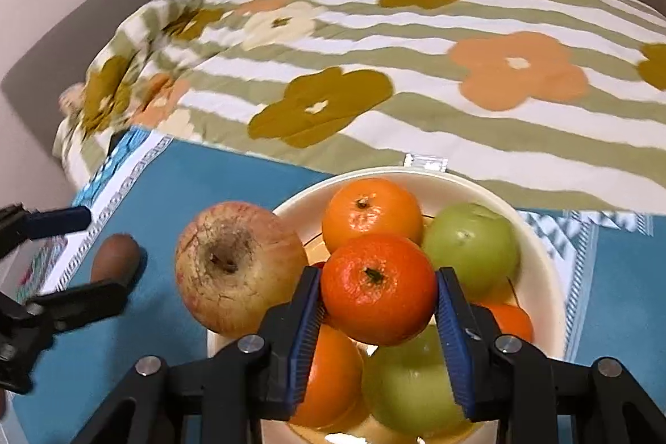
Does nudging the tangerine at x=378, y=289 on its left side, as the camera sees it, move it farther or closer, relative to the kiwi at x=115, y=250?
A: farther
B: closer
A: farther
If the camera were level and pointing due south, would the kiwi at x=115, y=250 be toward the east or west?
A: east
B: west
A: east
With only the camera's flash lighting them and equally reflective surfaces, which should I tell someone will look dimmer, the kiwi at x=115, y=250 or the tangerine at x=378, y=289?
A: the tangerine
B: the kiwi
B: the kiwi
